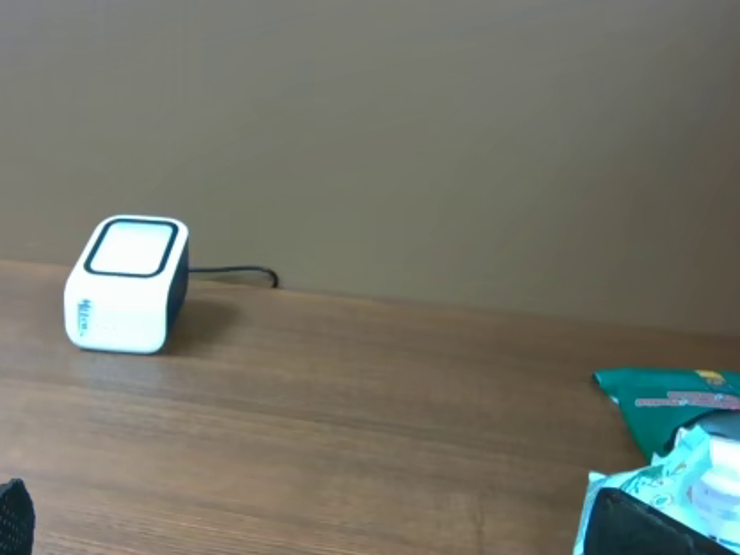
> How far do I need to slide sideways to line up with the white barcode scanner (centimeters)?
left 16
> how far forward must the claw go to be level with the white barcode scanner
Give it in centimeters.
38
